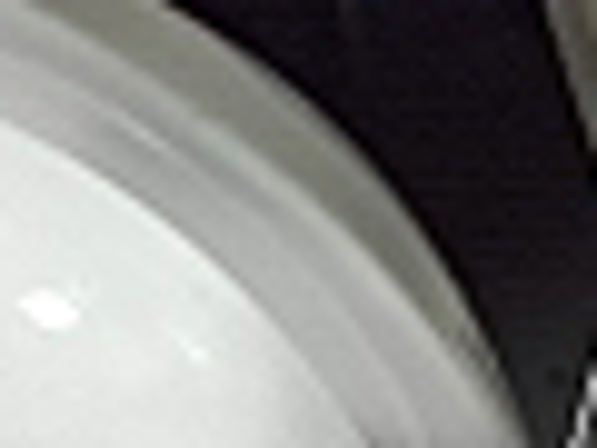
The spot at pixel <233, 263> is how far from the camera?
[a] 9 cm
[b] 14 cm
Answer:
b
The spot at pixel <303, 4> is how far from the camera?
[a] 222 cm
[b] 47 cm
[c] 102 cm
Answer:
b
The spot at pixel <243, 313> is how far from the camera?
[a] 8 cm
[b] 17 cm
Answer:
b
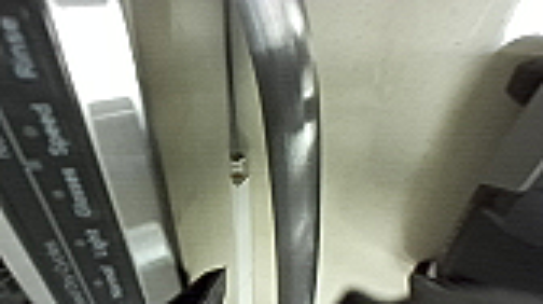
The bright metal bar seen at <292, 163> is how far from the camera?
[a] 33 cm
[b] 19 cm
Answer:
b
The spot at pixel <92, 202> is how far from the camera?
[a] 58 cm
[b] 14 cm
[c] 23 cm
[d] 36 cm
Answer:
b
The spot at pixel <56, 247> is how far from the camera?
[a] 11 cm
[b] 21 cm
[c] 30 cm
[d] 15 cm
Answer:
d
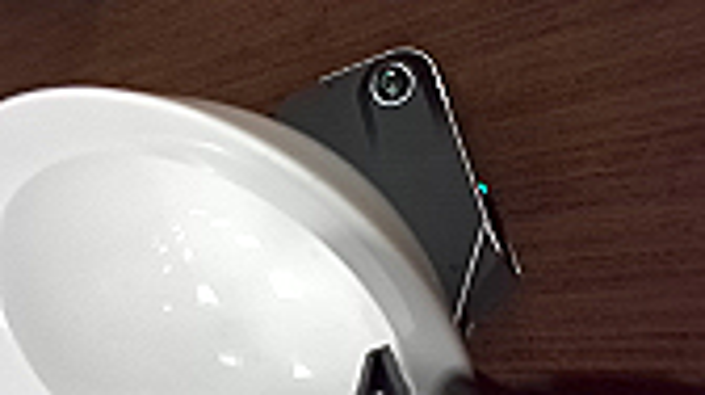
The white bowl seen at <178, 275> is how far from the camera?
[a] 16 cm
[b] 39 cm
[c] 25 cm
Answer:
a
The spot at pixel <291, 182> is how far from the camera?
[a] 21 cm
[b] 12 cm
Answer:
b
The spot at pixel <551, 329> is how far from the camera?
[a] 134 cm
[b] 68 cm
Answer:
b
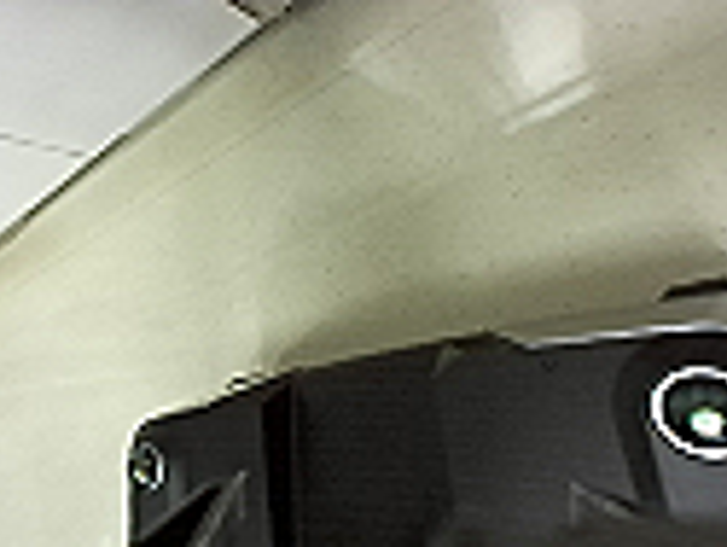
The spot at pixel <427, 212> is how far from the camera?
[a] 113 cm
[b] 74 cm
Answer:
b
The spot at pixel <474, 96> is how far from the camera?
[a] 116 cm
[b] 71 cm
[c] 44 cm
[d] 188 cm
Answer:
b
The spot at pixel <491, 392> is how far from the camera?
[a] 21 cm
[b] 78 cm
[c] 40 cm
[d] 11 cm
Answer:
c
